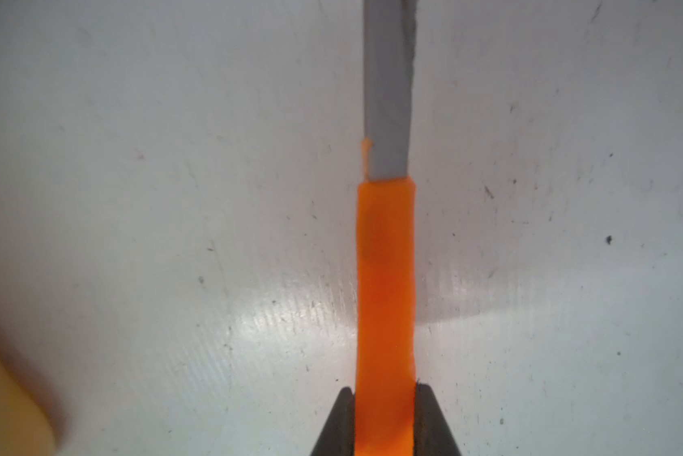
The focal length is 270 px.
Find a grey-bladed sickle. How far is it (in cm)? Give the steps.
Pixel: (381, 76)
Edges: (363, 85), (411, 85)
Apparent size = 411 - 363 = 48 px
Real size: about 1.5 cm
Depth = focal length * real size / apparent size = 270 * 1.5 / 48 = 8.4 cm
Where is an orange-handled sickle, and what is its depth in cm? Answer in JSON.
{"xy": [378, 423], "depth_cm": 8.2}
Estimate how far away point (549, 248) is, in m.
0.103
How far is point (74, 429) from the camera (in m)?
0.120
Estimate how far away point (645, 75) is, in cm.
8.7
